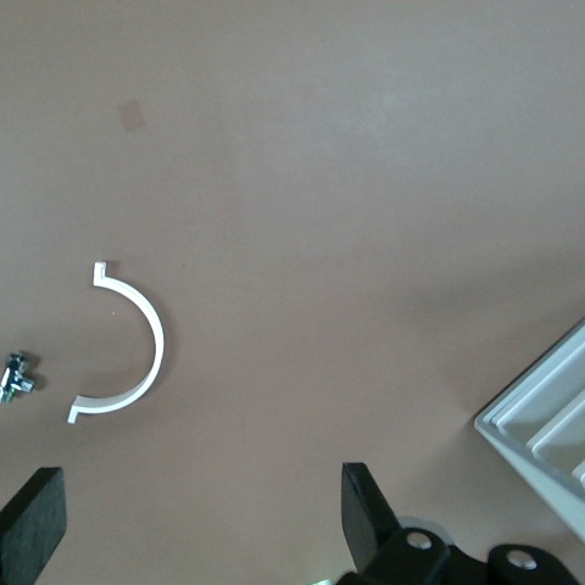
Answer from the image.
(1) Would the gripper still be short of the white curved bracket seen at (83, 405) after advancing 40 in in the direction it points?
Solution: no
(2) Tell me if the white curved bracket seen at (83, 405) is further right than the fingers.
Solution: no
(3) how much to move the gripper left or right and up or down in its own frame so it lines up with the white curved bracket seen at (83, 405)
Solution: left: 6.6 in and down: 3.8 in
